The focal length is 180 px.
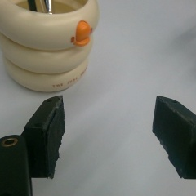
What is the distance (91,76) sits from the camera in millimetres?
246

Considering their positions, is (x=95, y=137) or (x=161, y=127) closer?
(x=161, y=127)

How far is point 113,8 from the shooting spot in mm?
357

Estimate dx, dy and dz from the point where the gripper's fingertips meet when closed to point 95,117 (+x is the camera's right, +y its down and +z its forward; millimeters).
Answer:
(-10, 16, 100)

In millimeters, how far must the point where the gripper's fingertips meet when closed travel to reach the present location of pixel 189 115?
48

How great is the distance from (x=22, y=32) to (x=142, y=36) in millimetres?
244

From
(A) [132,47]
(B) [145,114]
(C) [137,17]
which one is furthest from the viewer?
(C) [137,17]

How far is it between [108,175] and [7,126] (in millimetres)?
116

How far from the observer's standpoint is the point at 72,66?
18.7 cm

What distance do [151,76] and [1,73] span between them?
210mm

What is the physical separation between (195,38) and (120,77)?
222 millimetres

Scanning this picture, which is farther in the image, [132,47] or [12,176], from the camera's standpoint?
[132,47]

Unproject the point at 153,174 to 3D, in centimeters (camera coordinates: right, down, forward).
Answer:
(6.0, 8.3, 19.2)

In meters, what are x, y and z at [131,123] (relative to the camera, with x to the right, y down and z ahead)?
(0.042, 0.032, 0.220)

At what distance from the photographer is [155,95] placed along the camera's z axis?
0.255 m

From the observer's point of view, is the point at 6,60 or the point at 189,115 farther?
the point at 6,60

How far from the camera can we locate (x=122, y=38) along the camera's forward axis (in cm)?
30.9

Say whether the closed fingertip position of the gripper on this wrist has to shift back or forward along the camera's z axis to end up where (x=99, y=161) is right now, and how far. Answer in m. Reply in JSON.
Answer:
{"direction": "forward", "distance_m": 0.072}

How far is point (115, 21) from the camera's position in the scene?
1.096 ft

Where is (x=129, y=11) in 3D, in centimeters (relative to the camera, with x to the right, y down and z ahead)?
(6.5, -17.8, 36.5)

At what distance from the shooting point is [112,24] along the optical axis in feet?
1.070

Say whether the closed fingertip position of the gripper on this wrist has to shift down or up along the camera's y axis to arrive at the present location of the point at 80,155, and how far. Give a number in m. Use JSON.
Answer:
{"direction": "down", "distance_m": 0.053}

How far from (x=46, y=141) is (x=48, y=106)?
0.022m

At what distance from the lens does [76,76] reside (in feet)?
0.685

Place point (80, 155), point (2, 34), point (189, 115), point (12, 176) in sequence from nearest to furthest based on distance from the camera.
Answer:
1. point (12, 176)
2. point (189, 115)
3. point (2, 34)
4. point (80, 155)

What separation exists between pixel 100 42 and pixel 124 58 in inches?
1.84

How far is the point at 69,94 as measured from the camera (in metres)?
0.222
